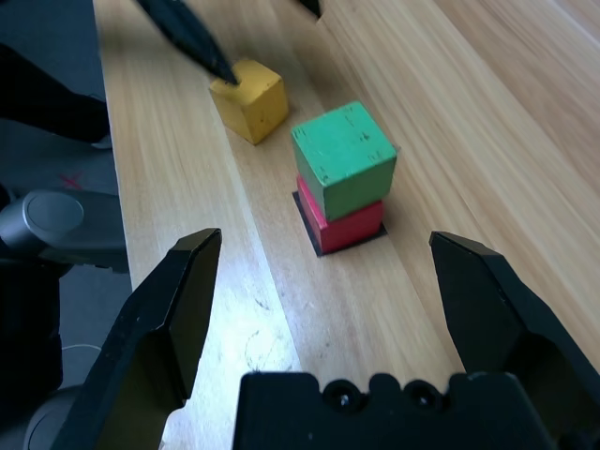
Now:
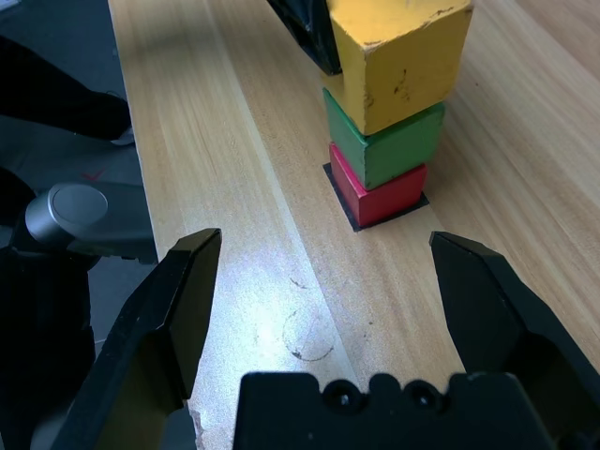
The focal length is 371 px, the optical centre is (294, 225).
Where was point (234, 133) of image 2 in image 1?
[211, 157]
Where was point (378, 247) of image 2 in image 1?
[338, 273]
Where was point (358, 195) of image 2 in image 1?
[320, 226]
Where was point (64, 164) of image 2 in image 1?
[40, 164]
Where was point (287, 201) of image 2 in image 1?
[256, 225]
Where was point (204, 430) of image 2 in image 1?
[165, 444]
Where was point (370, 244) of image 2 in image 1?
[331, 269]
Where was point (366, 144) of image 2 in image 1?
[324, 185]
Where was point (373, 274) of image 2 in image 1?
[332, 298]
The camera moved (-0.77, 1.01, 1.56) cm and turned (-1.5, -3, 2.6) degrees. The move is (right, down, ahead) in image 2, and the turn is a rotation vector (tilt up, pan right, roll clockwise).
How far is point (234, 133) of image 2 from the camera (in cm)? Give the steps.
In image 1: (211, 157)
Lens distortion: small
Without the rotation = (211, 157) rotated by (1.5, 3, -2.6) degrees = (228, 151)
Shift in y = 151 − 133 = 18 px
Pixels from centre = 151 − 225 = -74 px
Depth = (focal length × move down − pixels from centre × move ahead) ÷ shift = (371 × 1.01 − (-74) × 1.56) ÷ 18 = (374.71 − (-115.44)) ÷ 18 = 490.15 ÷ 18 = 27.2 cm
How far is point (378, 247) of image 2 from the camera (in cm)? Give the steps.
In image 1: (338, 273)
Lens distortion: small
Without the rotation = (338, 273) rotated by (1.5, 3, -2.6) degrees = (360, 261)
Shift in x = 360 − 378 = -18 px
Pixels from centre = 360 − 294 = 66 px
Depth = (focal length × move right − pixels from centre × move ahead) ÷ shift = (371 × (-0.77) − 66 × 1.56) ÷ (-18) = (-285.67 − 102.96) ÷ (-18) = -388.63 ÷ (-18) = 21.6 cm
